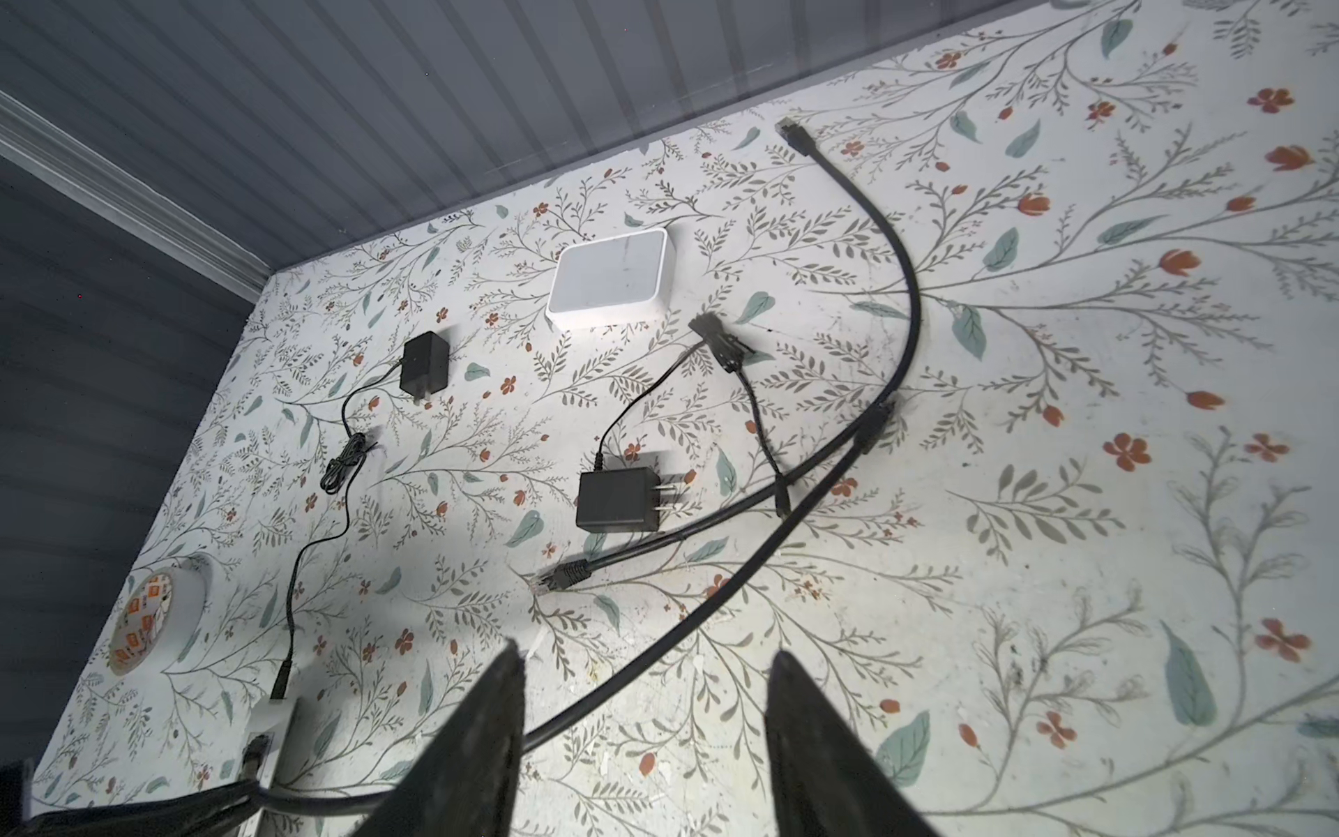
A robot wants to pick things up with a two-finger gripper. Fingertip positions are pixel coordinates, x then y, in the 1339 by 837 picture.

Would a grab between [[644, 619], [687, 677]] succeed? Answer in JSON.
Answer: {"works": true}

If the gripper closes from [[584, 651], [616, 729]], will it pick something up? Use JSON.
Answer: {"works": false, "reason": "off_balance"}

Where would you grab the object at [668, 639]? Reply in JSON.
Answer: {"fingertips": [[641, 630], [667, 683]]}

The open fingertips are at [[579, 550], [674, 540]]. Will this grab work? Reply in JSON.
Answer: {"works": false, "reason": "slips"}

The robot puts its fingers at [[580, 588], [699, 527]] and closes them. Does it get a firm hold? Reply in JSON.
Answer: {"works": false, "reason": "slips"}

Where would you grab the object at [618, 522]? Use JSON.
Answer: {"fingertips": [[622, 552], [628, 462]]}

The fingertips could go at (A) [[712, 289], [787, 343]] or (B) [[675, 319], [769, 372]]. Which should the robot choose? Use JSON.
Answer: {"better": "B", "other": "misses"}

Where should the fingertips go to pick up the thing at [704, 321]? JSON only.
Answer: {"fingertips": [[692, 306], [750, 391]]}

